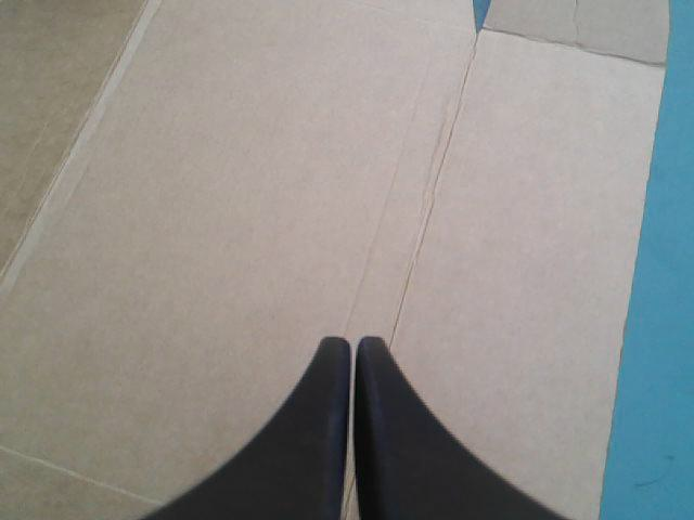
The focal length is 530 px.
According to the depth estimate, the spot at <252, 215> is 269 mm from the camera.
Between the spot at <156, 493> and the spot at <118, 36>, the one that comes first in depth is the spot at <156, 493>.
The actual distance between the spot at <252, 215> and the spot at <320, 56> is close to 100 mm.
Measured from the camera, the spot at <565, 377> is 236 mm away.
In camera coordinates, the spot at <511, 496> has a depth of 64 mm.
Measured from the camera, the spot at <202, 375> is 244 mm away.
